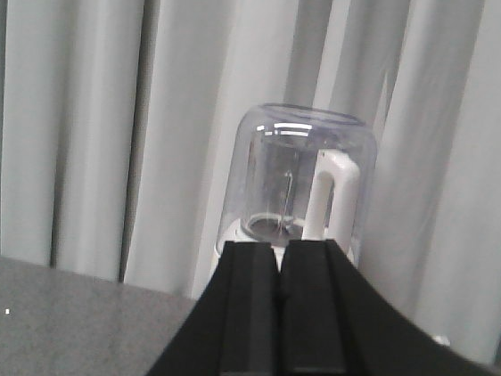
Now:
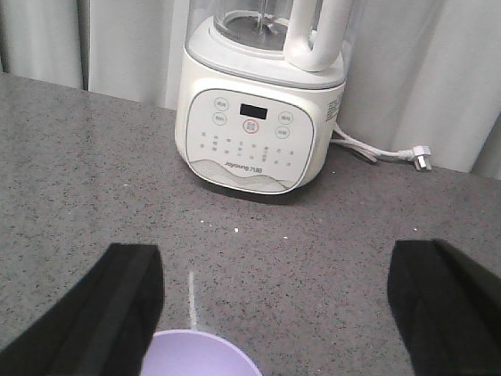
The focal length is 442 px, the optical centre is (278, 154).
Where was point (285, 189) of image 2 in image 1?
out of view
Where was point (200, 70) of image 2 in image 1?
hidden
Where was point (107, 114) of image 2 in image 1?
[138, 305]
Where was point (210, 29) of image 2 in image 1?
[237, 231]
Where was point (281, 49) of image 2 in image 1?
hidden
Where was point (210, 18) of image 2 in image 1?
[238, 220]
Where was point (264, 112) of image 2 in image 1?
hidden
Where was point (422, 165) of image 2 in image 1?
hidden
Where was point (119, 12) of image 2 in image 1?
[160, 214]
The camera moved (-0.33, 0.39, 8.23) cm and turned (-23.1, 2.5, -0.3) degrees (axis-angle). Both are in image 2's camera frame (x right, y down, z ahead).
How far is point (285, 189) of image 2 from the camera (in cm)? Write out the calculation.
In image 1: out of view, so can't triangulate
Depth ≈ 54.0 cm
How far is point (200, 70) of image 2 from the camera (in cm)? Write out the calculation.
In image 1: hidden, so can't triangulate
Depth ≈ 48.6 cm
